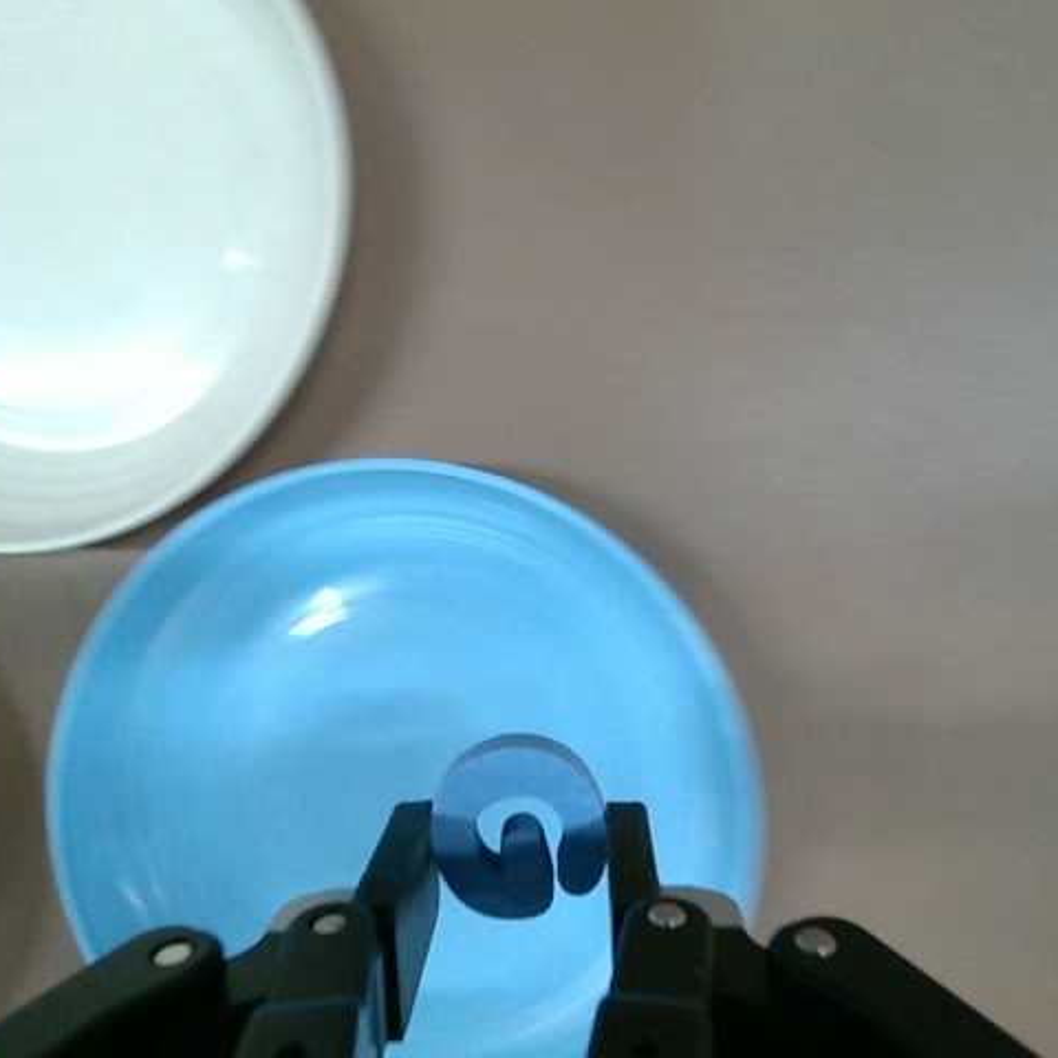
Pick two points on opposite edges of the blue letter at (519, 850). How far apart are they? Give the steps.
True size ≈ 3.1 cm
Endpoints: (519, 735), (519, 918)
Size in pixels = 918 − 735 = 183 px
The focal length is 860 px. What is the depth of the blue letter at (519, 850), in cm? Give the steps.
Distance = focal length × true size / size in pixels = 860 × 3.1 / 183 = 14.6 cm
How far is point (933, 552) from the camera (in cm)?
25.6
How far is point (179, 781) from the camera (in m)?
0.254
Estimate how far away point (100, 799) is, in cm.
24.6
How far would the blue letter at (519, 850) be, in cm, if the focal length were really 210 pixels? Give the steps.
Distance = focal length × true size / size in pixels = 210 × 3.1 / 183 = 3.6 cm
